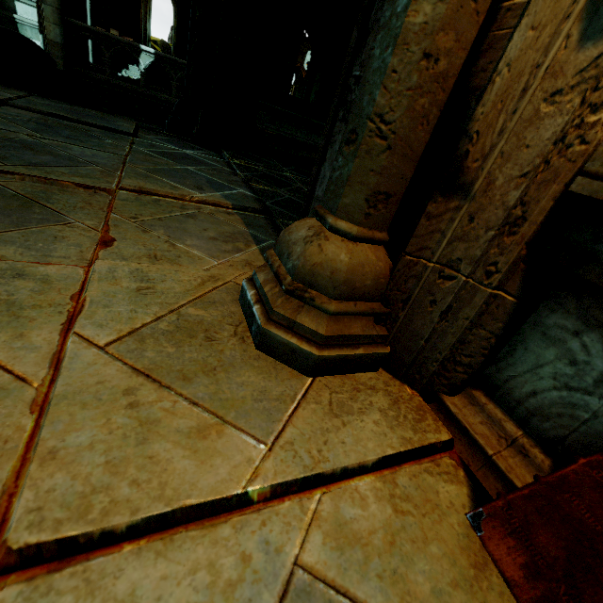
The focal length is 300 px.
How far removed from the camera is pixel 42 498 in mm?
486

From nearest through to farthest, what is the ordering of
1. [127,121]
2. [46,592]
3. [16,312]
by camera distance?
1. [46,592]
2. [16,312]
3. [127,121]

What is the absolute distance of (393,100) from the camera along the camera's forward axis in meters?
0.70

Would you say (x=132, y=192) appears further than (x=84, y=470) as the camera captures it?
Yes

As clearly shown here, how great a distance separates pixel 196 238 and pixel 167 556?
132 centimetres

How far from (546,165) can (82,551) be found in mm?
1149

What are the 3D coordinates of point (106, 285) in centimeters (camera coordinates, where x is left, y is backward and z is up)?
(63, -97, 5)

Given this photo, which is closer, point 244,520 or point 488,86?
point 244,520

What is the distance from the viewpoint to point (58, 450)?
548mm

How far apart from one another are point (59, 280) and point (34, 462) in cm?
66

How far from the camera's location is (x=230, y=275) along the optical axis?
1.26 m

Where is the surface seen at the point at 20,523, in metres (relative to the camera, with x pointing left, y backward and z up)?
(0.42, -0.45, -0.33)

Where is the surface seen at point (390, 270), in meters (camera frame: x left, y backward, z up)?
(-0.26, -0.89, 0.09)

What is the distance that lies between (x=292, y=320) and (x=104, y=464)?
0.52m

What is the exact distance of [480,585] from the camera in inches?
23.6

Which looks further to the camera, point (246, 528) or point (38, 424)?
point (38, 424)

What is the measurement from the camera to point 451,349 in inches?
35.7

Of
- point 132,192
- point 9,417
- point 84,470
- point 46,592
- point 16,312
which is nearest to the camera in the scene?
point 46,592

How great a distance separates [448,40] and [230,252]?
45.4 inches

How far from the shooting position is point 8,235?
1151mm

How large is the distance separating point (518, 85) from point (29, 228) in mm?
1683

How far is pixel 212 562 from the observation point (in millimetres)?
510

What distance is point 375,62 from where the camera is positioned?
2.35 ft
